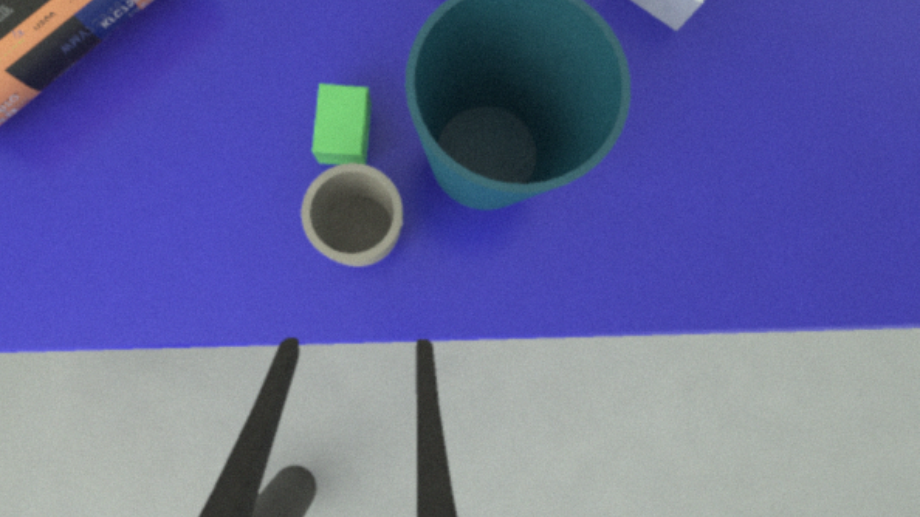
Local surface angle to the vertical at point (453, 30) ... 8 degrees
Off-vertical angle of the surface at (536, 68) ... 8 degrees
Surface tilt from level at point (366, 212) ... 0 degrees
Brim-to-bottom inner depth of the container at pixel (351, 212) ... 3.7 cm
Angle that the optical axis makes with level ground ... 82 degrees
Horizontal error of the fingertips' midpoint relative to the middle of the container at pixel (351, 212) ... 5.1 cm
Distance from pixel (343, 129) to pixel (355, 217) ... 4.2 cm
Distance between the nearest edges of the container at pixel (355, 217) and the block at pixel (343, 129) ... 1.0 cm
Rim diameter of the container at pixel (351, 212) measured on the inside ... 3.4 cm
